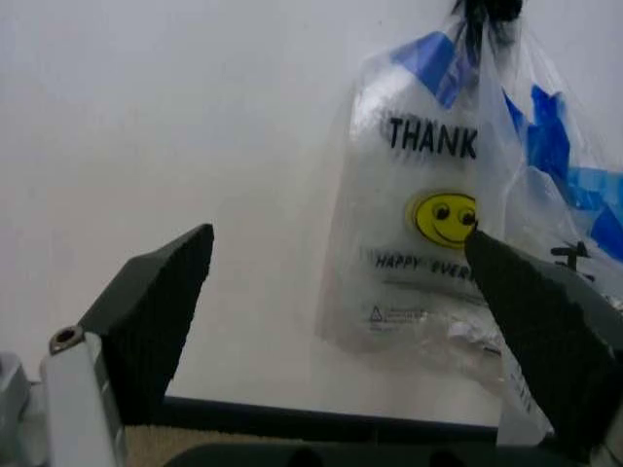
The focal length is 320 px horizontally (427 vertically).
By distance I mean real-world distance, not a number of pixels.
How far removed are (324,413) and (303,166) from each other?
407mm

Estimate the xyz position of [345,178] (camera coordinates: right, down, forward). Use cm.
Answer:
(5.5, -6.4, 48.3)

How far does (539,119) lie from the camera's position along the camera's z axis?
0.453 m

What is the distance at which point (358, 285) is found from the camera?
0.532 metres

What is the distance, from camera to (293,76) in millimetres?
455

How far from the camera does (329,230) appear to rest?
52.8cm

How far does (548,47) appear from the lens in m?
0.458

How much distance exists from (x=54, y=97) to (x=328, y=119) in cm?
39.3

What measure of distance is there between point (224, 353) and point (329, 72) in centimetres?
41.6

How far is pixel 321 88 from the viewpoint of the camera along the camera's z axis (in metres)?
0.463

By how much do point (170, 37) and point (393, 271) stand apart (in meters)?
0.425

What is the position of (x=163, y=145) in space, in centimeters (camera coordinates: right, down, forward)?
(-21.9, -10.0, 47.5)

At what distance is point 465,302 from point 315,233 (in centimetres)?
26.7

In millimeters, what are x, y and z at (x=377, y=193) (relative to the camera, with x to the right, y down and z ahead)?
(104, -48, 486)

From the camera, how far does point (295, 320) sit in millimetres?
582

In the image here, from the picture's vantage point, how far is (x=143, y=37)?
0.430 meters

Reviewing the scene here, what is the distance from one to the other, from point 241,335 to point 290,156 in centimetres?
26.6

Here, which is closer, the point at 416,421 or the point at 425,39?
the point at 425,39

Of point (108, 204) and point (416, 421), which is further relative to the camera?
point (416, 421)

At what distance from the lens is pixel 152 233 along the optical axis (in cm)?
51.5

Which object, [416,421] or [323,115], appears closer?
[323,115]
